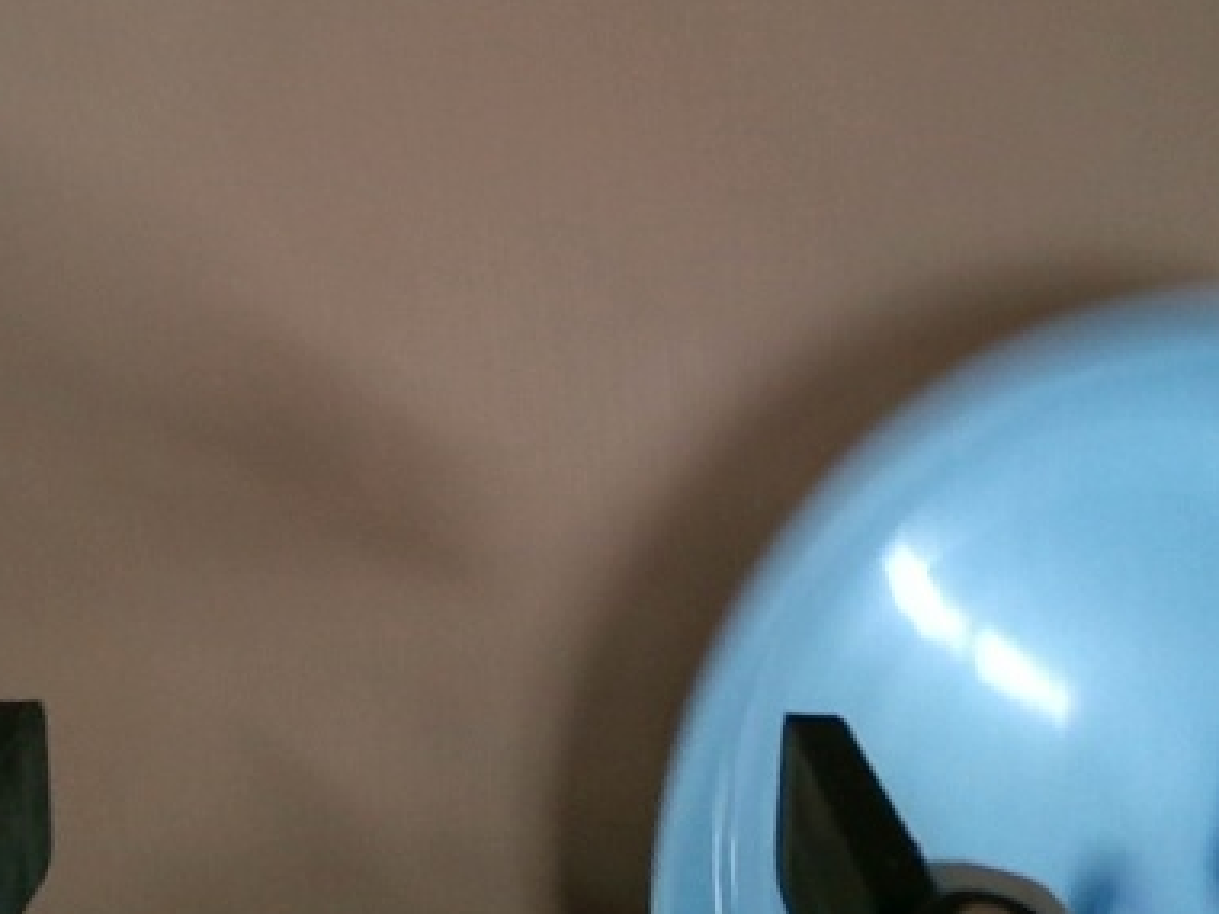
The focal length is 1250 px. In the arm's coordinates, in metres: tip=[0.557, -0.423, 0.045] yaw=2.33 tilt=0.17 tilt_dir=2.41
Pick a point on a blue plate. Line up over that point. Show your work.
Blue plate: pixel (1150, 607)
Where the gripper would land: (385, 647)
Error right in the picture ≈ 0.143 m
Error up in the picture ≈ -0.003 m
Picture right, in the arm's axes = (cos(yaw), sin(yaw)) = (cos(2.33), sin(2.33)) = (-0.688, 0.725)
Picture up, in the arm's axes = (-sin(yaw), cos(yaw)) = (-0.725, -0.688)
Move = error right * picture right + error up * picture up = 0.143 * (-0.688, 0.725) + (-0.003) * (-0.725, -0.688) = (-0.096, 0.106) m
Goal = tip + move = (0.557, -0.423) + (-0.096, 0.106) = (0.461, -0.317) m
Distance to move = sqrt((-0.096)^2 + 0.106^2) = 0.143 m
Lined up before the move (within 0.02 m)? 0.143 >= 0.02, so no
